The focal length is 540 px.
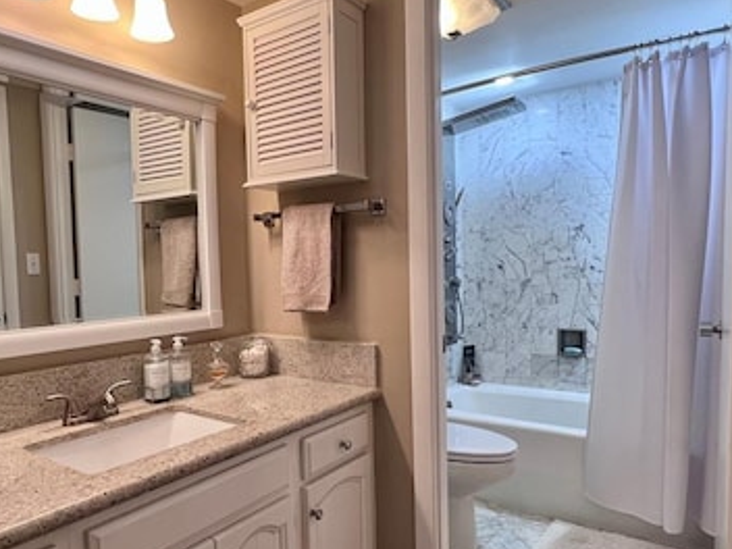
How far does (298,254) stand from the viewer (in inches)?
72.2

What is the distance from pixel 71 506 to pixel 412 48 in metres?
1.49

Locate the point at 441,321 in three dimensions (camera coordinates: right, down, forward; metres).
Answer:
(0.23, 0.16, 1.71)

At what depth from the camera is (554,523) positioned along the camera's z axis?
8.11ft

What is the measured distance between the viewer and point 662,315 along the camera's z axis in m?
2.30

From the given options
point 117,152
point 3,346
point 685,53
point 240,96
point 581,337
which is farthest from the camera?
point 581,337

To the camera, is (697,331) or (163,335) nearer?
(163,335)

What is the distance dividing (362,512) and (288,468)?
1.49ft

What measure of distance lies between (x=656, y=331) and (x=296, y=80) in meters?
1.74

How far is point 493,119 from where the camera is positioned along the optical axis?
127 inches

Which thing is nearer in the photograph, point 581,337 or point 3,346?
point 3,346

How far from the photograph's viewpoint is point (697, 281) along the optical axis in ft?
7.35

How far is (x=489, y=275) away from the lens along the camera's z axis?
3.37 meters

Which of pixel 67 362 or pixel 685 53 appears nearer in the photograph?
pixel 67 362

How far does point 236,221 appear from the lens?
2.01m

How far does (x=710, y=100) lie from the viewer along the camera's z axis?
7.59ft

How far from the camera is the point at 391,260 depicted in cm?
176

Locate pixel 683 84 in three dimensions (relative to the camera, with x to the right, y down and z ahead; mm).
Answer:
(1279, -762, 2376)

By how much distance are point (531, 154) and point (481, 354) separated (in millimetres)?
1220

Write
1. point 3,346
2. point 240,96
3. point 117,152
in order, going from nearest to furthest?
point 3,346 < point 117,152 < point 240,96

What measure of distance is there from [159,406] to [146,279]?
426 millimetres

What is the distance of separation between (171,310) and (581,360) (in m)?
2.35

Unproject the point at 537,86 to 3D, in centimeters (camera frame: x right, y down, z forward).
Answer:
(91, -100, 307)
